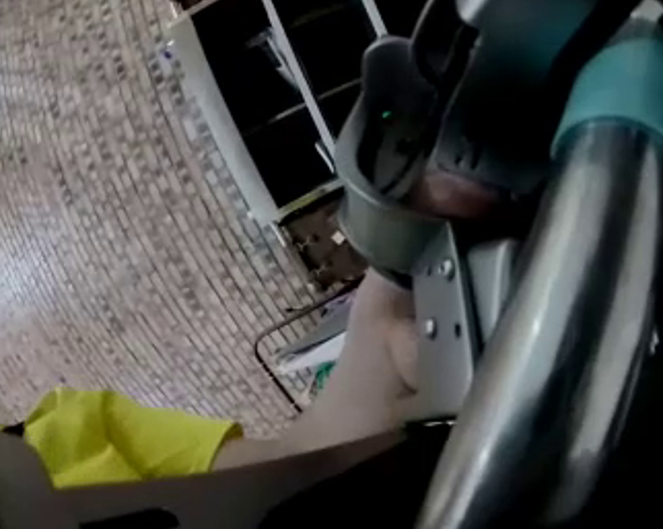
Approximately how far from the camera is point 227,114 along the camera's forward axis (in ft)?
3.244

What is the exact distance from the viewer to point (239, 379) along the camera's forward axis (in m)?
1.801

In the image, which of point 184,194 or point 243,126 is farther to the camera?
point 184,194

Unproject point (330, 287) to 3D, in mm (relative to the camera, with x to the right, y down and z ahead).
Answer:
(-5, 80, 1137)

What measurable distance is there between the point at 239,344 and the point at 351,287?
905 mm

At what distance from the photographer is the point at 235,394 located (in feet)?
6.003

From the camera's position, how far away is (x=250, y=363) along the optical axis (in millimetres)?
1766

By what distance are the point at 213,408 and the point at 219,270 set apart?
34.06 inches

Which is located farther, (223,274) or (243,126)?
(223,274)

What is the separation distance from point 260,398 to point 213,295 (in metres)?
0.650

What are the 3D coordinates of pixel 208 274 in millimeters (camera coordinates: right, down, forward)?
(-625, 49, 1659)

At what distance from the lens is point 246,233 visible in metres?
1.584

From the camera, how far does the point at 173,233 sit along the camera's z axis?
162.8 cm

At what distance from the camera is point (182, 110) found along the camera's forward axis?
1.478 m

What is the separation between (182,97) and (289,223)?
3.161 feet

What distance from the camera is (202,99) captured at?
0.983 meters
